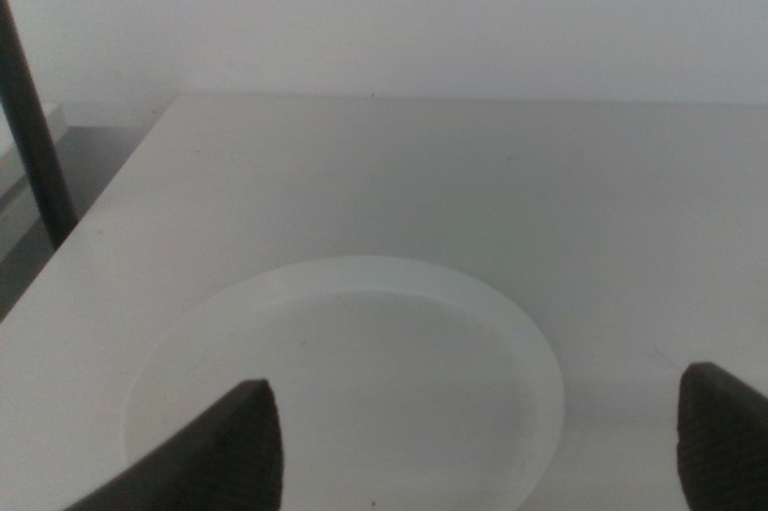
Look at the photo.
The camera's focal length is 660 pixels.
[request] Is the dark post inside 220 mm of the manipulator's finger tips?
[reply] nope
